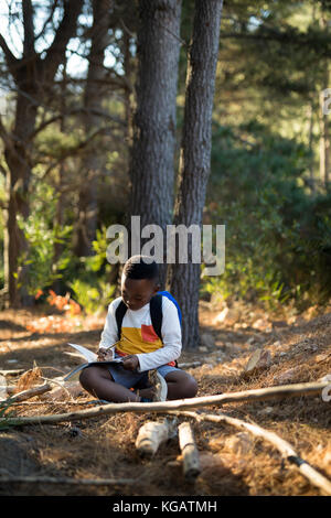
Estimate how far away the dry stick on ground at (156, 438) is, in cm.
234.6
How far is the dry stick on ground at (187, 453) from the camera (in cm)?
215.2
